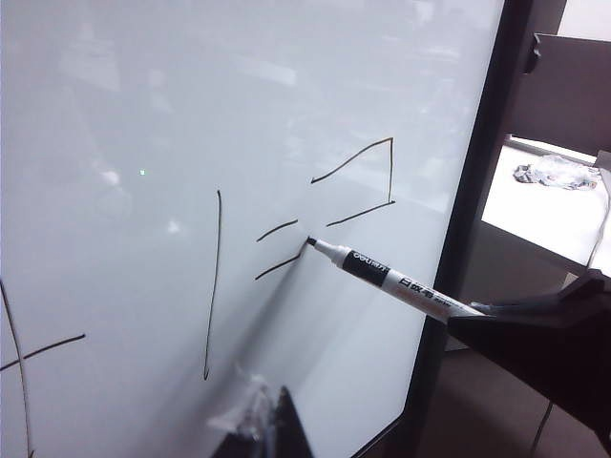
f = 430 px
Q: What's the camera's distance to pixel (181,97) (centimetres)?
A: Pixel (181,97) sits about 19.7 centimetres away.
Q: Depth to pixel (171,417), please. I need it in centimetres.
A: I'd estimate 27.2 centimetres.
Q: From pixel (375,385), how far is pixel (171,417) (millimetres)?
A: Close to 256 millimetres.
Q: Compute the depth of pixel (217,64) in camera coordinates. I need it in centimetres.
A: Around 20.2 centimetres.
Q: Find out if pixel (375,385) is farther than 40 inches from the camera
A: no
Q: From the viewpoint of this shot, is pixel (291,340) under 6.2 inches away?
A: no
